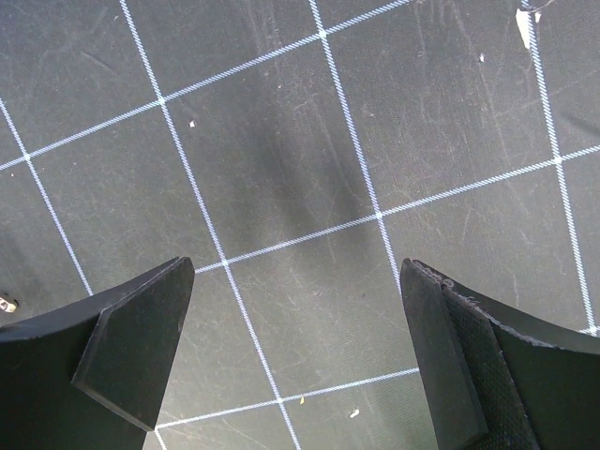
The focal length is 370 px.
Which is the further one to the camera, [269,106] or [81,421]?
[269,106]

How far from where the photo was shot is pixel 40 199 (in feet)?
0.817

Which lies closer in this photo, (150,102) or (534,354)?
(534,354)

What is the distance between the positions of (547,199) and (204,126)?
0.208 m

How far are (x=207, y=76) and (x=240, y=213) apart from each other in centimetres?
8.5

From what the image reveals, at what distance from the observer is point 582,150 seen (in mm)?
202

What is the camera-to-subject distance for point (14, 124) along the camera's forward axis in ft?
0.784

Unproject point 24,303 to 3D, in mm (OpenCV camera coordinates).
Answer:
(-206, 59, 270)

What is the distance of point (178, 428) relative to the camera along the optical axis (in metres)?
0.279

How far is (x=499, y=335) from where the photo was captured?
0.249ft

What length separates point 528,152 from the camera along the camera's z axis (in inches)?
8.11

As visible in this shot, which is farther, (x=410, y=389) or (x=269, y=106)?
(x=410, y=389)

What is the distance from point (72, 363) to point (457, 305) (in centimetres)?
9.1

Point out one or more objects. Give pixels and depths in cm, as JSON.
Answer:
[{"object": "mat", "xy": [354, 412], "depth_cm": 25.8}]

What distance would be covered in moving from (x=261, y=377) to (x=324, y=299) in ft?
0.251

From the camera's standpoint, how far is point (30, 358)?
63mm

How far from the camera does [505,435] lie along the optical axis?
2.99 inches

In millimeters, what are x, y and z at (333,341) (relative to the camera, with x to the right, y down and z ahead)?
(21, 79, 247)
